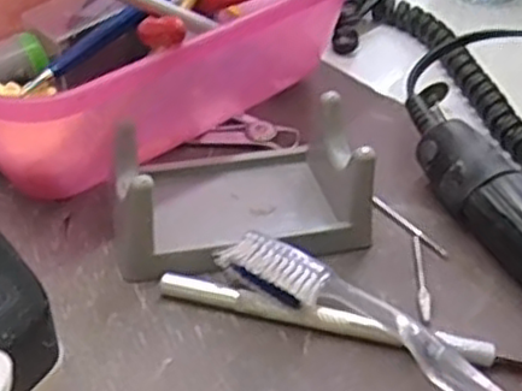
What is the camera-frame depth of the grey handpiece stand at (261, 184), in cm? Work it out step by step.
Edge pixels: (114, 204), (375, 166)
Physical size across the line of sight: about 10.2 cm
Size in pixels = sqrt((375 - 114)^2 + (204 - 166)^2) = 264 px
Focal length: about 800 px
Depth = focal length * physical size / size in pixels = 800 * 10.2 / 264 = 30.9 cm
